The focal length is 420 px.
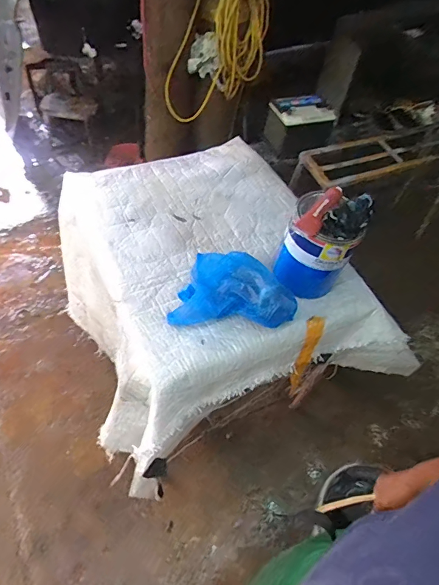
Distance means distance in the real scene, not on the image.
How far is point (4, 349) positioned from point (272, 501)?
1157mm

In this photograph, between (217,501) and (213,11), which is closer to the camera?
(217,501)

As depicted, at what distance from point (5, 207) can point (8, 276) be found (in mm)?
473

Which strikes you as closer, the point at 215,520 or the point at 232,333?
the point at 232,333

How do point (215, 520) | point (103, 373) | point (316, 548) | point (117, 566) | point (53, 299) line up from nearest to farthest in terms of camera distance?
point (316, 548), point (117, 566), point (215, 520), point (103, 373), point (53, 299)

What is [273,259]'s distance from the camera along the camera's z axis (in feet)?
3.690

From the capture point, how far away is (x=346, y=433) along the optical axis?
5.509 ft

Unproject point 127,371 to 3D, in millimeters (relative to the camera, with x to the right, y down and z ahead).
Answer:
(-210, 180, 956)

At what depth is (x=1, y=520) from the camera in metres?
1.321

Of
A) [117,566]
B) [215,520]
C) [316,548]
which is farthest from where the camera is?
[215,520]

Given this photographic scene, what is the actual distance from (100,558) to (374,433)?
1109mm

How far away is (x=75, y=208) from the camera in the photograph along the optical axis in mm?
1165

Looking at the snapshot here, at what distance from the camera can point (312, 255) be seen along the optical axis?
3.066ft

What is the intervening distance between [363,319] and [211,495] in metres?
0.833

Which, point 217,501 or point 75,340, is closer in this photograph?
point 217,501

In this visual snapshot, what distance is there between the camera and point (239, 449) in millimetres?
1501

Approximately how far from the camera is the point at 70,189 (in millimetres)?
1208

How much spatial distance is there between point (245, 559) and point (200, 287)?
103.0 centimetres

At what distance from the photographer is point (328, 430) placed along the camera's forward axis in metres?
1.602

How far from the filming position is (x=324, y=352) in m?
1.081

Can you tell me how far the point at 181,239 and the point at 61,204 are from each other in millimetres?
386

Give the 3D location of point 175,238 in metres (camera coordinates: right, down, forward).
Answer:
(-0.116, -0.142, 1.109)

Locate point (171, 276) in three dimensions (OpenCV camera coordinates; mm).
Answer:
(-117, -38, 1026)
